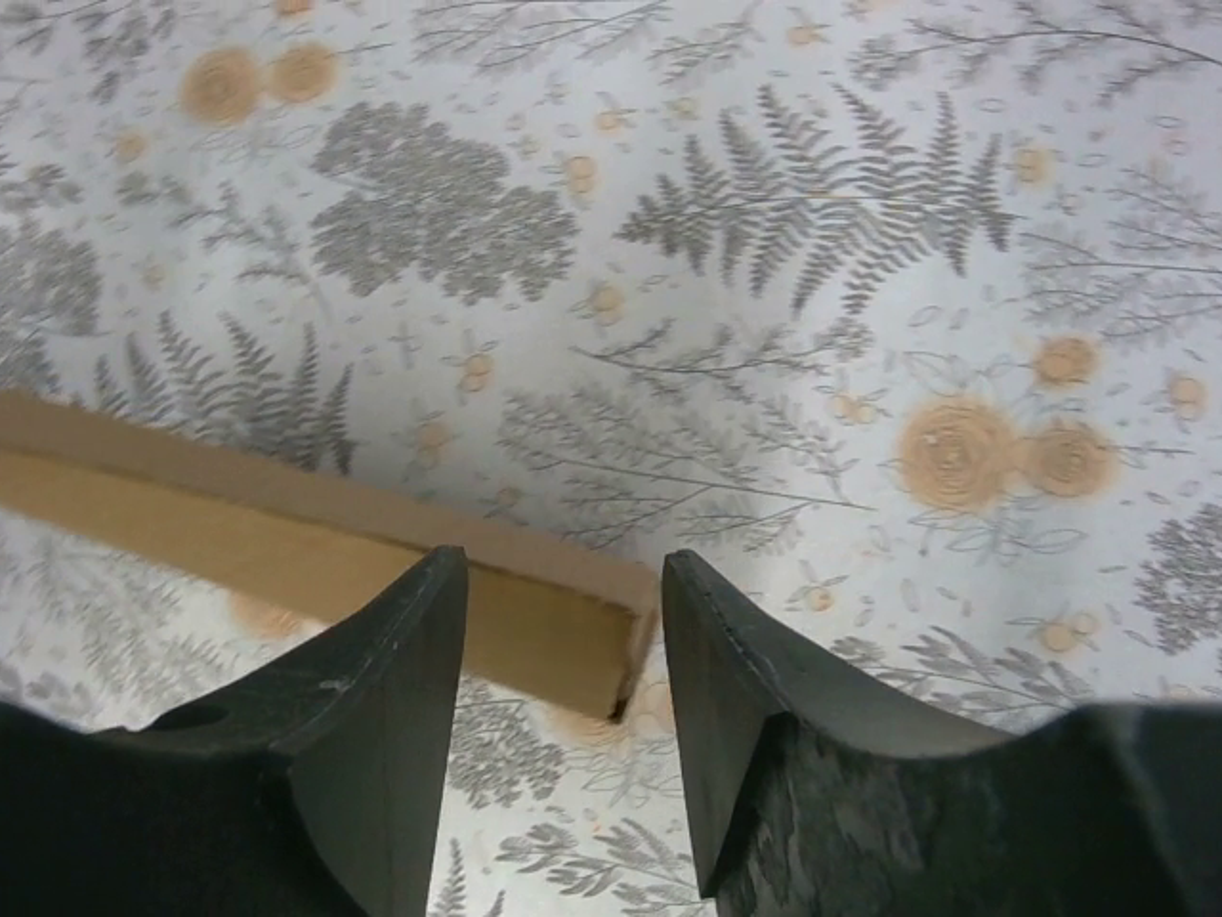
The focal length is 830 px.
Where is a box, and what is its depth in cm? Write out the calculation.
Pixel: (293, 535)
Endpoints: (260, 599), (302, 472)
Apparent size = √((302 - 260)² + (599 - 472)²) = 134 px
Actual size ≈ 3.7 cm
Depth = focal length × actual size / apparent size = 830 × 3.7 / 134 = 22.9 cm
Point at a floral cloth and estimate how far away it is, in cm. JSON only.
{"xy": [854, 295], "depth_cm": 33.5}
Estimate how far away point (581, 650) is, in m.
0.206
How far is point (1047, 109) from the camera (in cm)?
33.1
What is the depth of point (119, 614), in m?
0.369
